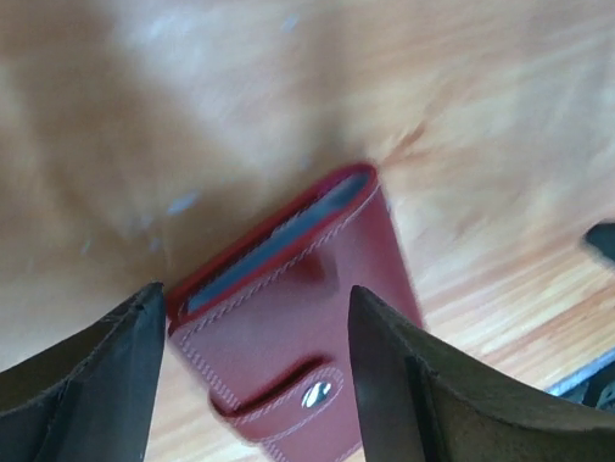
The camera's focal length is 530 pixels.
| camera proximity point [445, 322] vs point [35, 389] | Point [35, 389] |
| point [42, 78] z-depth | 10.6 cm |
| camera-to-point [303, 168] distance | 15.5 cm |
